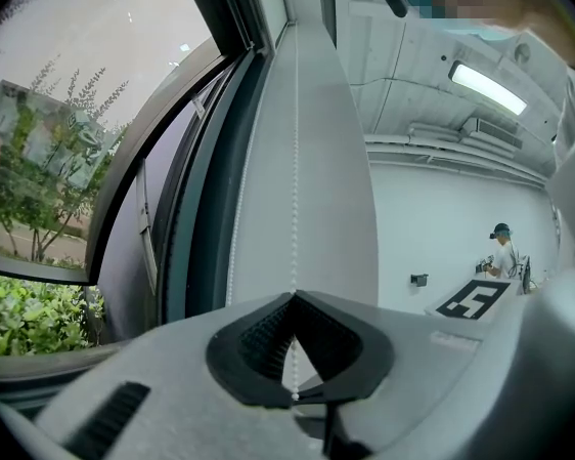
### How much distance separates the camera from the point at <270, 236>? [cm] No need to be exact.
24 cm

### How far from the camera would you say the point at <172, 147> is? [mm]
281 mm

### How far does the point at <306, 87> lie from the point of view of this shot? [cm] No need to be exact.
30 cm

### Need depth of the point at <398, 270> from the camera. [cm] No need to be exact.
148 cm

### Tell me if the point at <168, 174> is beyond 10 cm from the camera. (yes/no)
yes

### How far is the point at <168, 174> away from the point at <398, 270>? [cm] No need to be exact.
200 cm

